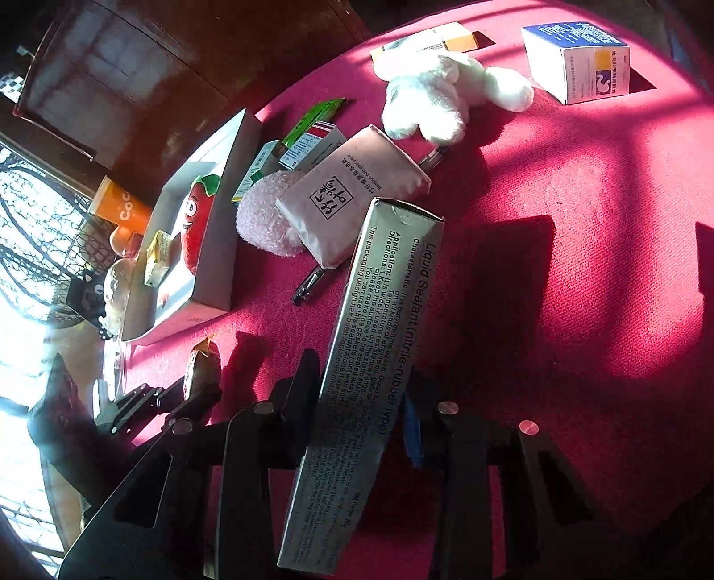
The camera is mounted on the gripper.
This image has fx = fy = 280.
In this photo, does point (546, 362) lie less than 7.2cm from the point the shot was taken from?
No.
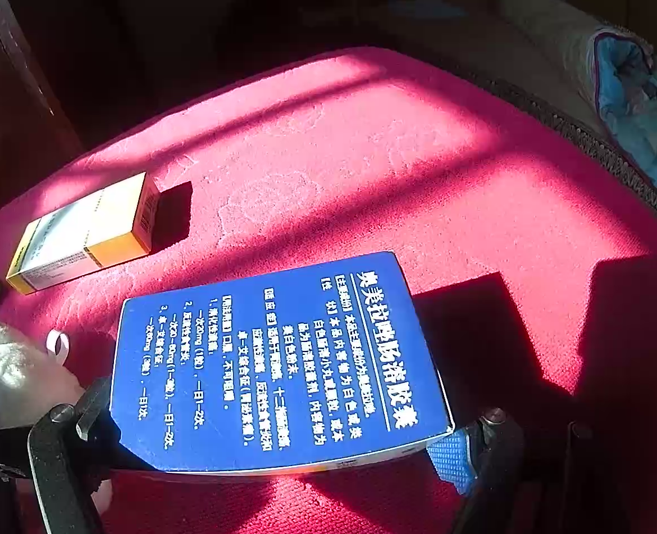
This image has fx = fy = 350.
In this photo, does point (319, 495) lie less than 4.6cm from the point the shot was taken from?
No.
